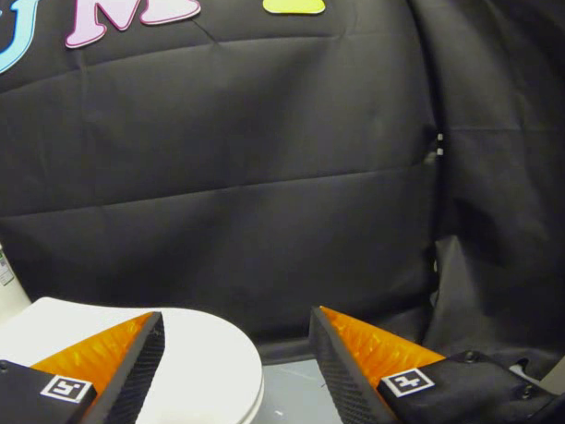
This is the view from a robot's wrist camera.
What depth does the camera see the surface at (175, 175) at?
about 63.9 cm
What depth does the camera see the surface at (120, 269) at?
about 66.3 cm
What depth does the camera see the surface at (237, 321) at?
about 75.2 cm
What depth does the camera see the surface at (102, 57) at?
about 53.7 cm
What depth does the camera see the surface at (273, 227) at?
about 70.6 cm
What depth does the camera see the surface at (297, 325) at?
about 78.9 cm
